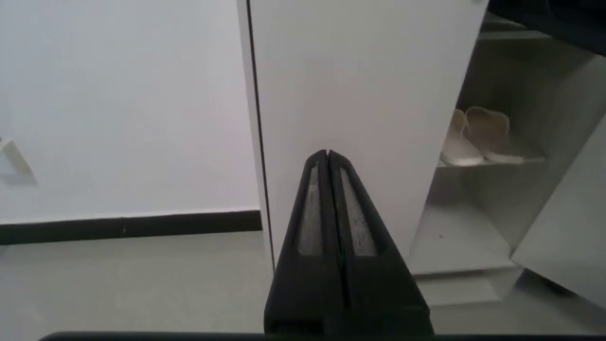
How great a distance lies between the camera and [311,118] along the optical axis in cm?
42.5

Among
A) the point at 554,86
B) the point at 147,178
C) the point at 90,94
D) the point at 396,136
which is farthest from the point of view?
the point at 147,178

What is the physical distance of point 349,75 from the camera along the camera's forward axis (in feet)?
1.29

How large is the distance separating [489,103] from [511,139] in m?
0.17

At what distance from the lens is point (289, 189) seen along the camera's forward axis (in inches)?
19.51

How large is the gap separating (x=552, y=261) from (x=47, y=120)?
3.871ft

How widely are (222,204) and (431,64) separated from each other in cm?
70.3

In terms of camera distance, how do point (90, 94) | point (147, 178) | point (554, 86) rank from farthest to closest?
point (147, 178) > point (90, 94) > point (554, 86)

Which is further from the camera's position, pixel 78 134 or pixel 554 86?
pixel 78 134

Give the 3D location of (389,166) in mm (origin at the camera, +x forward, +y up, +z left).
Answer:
(490, 11, -138)

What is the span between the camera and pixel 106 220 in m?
0.92

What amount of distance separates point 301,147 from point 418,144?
0.582 feet

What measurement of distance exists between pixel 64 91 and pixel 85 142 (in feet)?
0.43

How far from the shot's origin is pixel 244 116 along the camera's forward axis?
0.76m

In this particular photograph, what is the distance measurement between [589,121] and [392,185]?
359mm

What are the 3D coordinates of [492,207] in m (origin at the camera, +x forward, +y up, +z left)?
(0.798, -0.090, -0.493)

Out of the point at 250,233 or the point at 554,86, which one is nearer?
the point at 554,86

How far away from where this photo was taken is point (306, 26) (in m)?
0.35

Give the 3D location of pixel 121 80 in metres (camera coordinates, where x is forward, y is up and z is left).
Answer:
(0.697, 0.208, 0.407)

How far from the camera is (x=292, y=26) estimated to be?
35.2 centimetres

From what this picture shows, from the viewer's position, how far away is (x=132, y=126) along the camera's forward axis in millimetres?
763

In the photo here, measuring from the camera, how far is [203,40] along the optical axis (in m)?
0.66

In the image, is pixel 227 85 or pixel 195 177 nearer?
pixel 227 85
